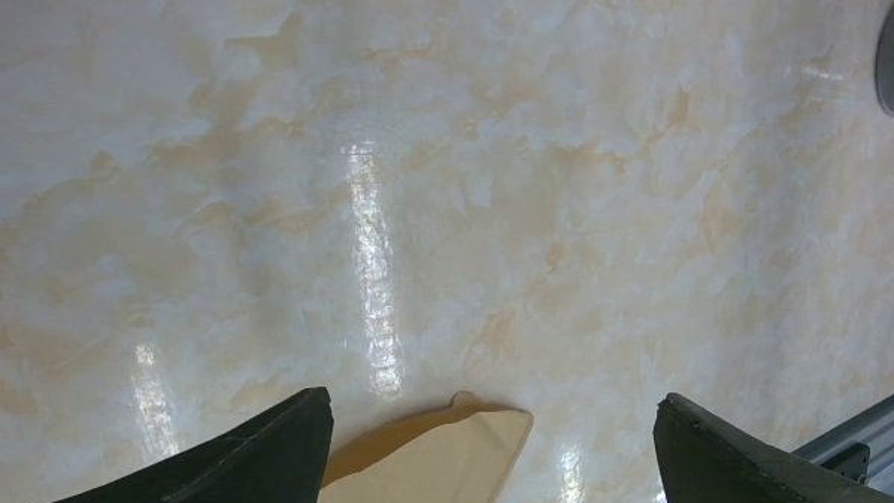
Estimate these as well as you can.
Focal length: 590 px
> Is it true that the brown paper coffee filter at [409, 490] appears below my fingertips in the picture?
yes
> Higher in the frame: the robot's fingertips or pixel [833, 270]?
pixel [833, 270]
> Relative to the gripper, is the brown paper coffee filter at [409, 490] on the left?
yes
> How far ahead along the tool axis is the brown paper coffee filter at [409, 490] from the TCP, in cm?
3.6 centimetres
